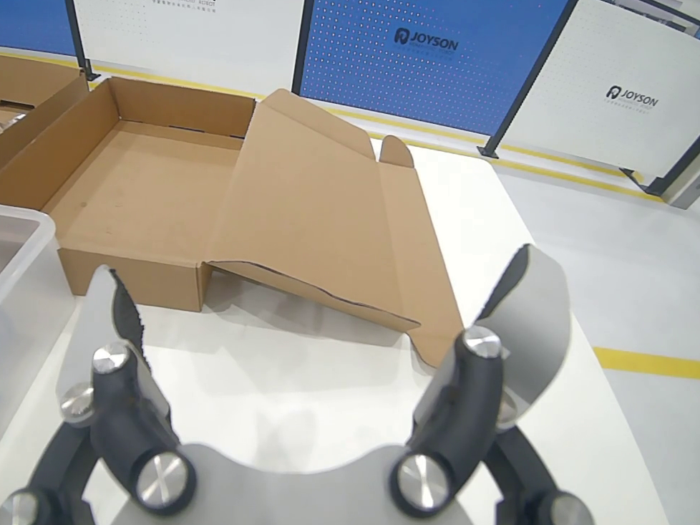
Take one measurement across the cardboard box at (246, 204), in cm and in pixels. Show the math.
Actual span ≈ 48.3 cm
Endpoints: (13, 158), (437, 243)
Span in the image = √((437 - 13)² + (243 - 158)²) = 432 px
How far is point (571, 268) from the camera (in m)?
1.718
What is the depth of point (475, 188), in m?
0.548
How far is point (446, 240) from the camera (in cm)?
44.8
